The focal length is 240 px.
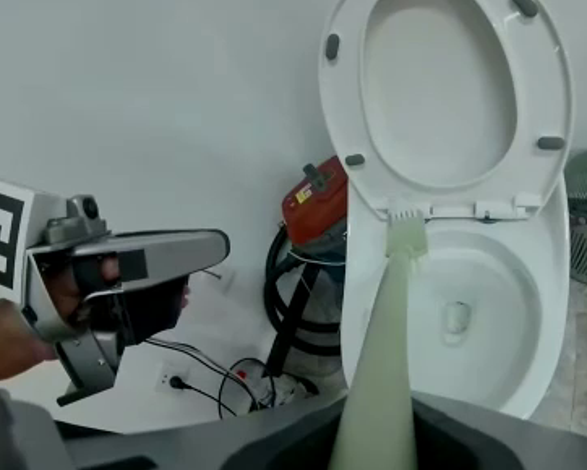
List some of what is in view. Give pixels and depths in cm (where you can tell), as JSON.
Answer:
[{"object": "bowl", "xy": [553, 337], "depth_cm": 19.0}, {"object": "pale green handle", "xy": [380, 354]}]

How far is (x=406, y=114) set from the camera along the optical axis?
0.355m

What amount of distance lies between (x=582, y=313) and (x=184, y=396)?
1.260 metres

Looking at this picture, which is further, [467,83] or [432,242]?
[432,242]

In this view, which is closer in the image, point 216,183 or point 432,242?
point 432,242

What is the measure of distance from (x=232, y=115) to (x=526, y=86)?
846 mm

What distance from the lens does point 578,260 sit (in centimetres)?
37.2

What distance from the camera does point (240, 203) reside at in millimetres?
887

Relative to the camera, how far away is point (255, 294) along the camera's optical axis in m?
0.905

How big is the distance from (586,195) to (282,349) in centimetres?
128.3

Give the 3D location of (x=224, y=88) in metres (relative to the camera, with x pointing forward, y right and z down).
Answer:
(0.830, -0.255, -0.493)

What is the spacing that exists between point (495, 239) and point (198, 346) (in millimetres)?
841

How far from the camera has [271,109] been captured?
0.906 m

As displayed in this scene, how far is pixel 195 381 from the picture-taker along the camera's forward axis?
0.710 meters

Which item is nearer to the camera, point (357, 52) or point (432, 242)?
point (357, 52)

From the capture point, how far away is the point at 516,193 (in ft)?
0.957

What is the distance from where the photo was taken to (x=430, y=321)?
0.498 metres

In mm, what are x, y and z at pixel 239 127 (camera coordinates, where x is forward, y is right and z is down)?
(880, -200, -373)
